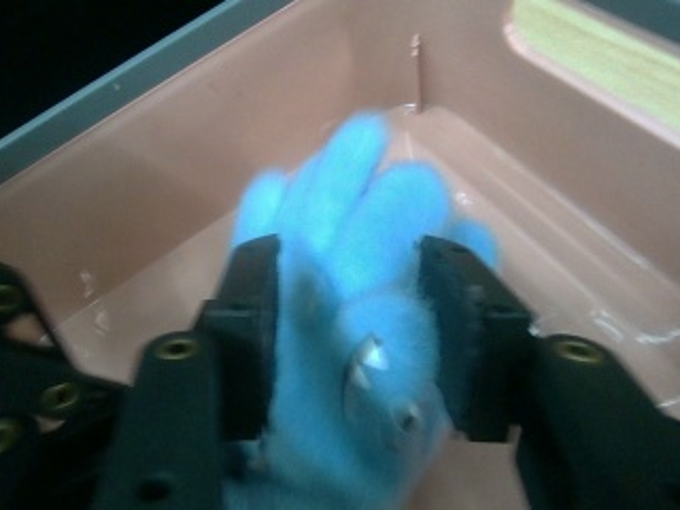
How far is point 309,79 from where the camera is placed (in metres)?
0.196

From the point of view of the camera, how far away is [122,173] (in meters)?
0.175

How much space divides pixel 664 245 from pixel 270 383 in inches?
5.91

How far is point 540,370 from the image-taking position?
70mm

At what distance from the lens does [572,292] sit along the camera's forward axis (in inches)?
6.94

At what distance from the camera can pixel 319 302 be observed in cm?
9.3

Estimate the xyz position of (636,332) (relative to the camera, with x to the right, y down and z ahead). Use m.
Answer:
(0.101, 0.027, 0.166)

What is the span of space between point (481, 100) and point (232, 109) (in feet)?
0.345

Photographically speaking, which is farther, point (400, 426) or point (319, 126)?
point (319, 126)

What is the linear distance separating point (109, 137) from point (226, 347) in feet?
0.416

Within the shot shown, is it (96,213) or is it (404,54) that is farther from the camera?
(404,54)

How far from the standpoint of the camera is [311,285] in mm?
95

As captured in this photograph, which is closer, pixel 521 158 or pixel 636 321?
pixel 636 321

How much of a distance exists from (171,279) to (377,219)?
0.140 meters

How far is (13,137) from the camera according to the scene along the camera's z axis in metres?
0.147

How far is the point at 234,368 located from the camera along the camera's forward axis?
7.3cm

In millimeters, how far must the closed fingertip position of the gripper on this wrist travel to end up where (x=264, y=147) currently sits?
115

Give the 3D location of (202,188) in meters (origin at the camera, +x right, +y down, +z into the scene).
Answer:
(-0.062, -0.030, 0.202)

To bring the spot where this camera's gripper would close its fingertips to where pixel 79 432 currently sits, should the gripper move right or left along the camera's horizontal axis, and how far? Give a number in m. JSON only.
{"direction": "left", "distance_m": 0.035}

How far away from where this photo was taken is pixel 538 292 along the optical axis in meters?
0.178

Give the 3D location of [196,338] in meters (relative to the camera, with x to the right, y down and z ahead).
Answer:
(-0.022, 0.013, 0.069)

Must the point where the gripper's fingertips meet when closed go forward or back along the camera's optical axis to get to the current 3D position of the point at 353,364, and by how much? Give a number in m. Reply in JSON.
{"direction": "back", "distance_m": 0.026}

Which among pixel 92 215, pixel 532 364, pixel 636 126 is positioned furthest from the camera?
pixel 92 215

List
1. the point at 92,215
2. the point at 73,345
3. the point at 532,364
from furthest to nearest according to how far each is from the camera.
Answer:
1. the point at 73,345
2. the point at 92,215
3. the point at 532,364

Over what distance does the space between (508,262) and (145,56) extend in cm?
15.4

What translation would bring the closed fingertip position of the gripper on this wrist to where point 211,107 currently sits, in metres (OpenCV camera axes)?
(-0.051, -0.067, 0.066)

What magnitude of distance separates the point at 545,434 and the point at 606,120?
0.130m
